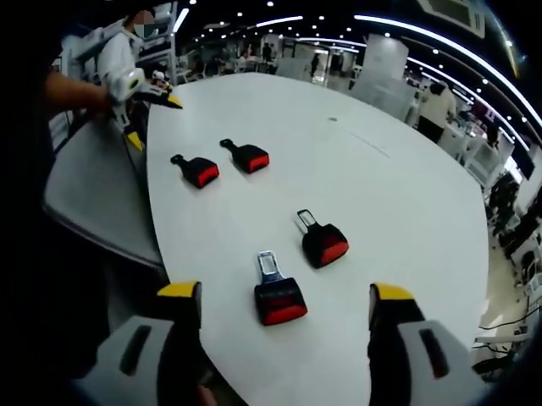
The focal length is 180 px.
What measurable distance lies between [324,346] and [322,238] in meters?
0.13

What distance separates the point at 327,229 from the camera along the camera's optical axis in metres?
0.22

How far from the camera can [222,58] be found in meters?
3.55

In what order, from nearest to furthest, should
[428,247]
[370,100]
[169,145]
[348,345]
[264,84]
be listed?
[348,345], [428,247], [169,145], [264,84], [370,100]

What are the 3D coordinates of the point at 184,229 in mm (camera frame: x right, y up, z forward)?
(-137, -34, 239)

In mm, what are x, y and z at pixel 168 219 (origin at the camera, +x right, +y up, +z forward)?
(-173, -20, 248)

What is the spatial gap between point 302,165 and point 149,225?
315 mm

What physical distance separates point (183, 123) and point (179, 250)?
49.5 cm

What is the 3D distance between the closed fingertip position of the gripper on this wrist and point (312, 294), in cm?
8.6

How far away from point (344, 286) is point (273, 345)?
0.11 meters

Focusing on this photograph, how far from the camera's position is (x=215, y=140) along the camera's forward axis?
0.42 m

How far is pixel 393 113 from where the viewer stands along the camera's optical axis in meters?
1.01

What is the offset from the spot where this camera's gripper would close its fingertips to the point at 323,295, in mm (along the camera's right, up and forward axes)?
(51, -44, 64)

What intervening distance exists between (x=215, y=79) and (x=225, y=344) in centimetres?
186.2

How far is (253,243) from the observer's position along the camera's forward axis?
0.23 m

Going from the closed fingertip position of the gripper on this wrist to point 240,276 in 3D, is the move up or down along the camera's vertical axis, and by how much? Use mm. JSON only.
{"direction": "down", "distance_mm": 22}

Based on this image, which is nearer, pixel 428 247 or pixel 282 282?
pixel 282 282

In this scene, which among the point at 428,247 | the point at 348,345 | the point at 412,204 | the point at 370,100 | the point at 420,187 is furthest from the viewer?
the point at 370,100

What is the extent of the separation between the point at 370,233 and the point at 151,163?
48.6cm

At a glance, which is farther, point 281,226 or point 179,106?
point 179,106

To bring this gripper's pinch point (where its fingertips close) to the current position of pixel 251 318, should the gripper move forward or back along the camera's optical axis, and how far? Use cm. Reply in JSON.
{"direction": "forward", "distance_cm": 4.3}

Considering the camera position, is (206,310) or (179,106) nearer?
(206,310)

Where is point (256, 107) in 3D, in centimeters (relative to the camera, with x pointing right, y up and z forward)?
(-7.8, 37.8, 60.8)

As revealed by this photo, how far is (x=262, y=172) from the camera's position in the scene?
13.23 inches

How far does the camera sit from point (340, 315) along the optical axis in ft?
0.56

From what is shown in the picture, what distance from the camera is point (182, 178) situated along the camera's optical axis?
1.032ft

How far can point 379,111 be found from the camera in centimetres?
80.1
